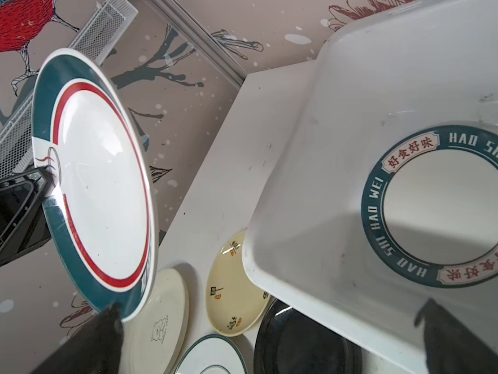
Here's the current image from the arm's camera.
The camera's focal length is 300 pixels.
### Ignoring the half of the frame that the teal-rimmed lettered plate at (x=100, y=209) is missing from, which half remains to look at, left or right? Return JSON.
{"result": "left"}

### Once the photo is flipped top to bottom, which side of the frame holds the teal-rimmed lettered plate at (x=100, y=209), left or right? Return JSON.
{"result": "left"}

